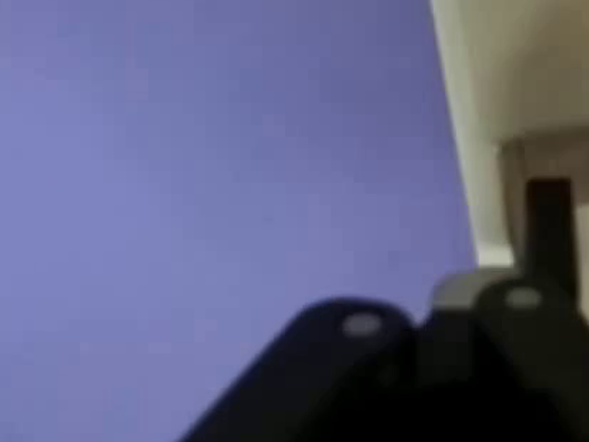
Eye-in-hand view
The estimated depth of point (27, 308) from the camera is 22cm.
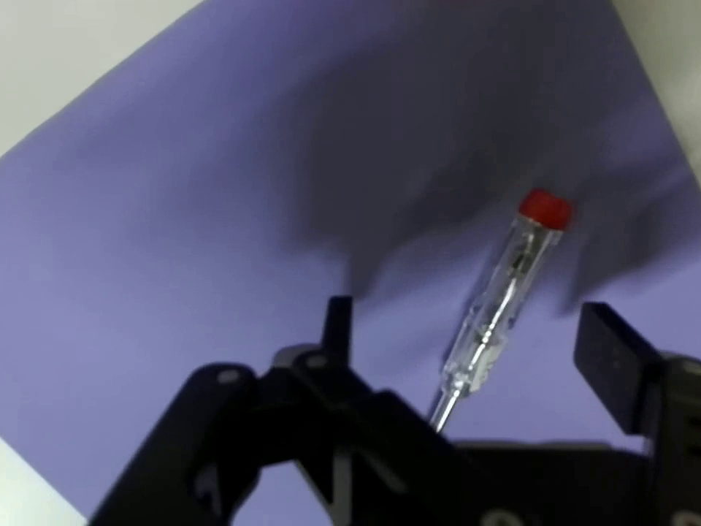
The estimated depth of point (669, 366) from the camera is 12cm.
